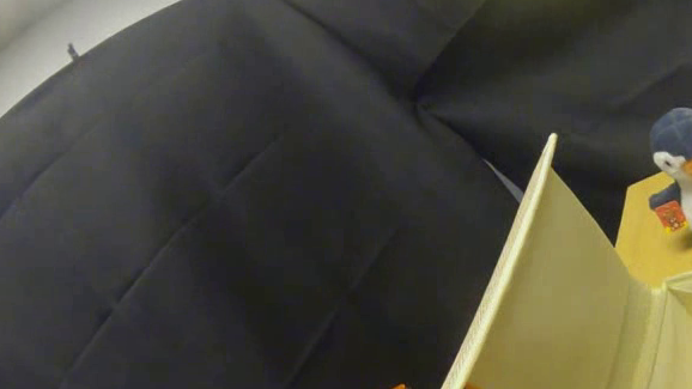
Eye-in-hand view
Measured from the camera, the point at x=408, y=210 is 87.8 cm away.
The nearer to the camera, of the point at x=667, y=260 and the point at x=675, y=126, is the point at x=675, y=126.
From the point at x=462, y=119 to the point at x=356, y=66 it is 31.9 cm.
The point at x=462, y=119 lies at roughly 99.0 cm from the camera.
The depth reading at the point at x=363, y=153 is 87.7 cm.
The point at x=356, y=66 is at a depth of 94.3 cm.
